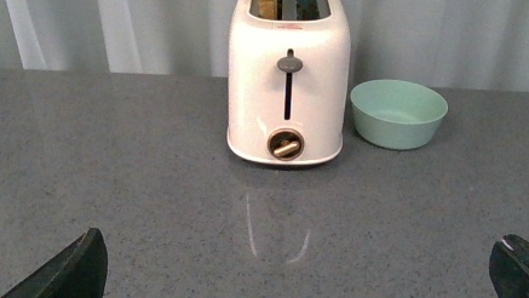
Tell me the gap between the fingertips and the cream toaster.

~36.7 centimetres

